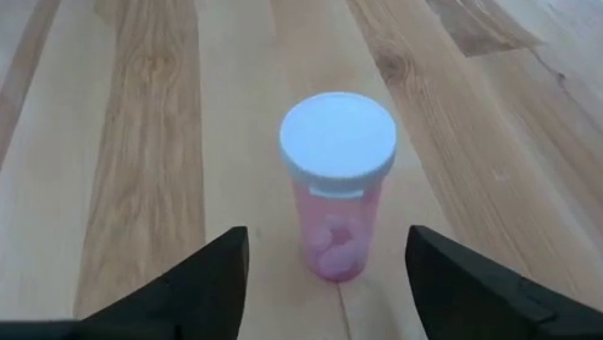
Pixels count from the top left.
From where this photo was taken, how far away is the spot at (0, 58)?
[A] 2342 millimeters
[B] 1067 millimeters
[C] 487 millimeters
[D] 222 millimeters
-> D
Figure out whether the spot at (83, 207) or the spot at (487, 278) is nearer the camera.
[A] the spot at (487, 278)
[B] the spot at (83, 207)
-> A
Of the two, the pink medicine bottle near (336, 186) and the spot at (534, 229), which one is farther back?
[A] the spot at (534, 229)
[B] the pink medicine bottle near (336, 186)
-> A
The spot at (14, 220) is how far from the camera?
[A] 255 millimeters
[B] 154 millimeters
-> B
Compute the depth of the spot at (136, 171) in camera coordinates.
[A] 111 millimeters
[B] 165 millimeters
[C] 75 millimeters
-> B
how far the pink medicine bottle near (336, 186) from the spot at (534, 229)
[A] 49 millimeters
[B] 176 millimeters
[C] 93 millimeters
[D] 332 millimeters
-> C
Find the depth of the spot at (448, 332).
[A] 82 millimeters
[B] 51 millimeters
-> A
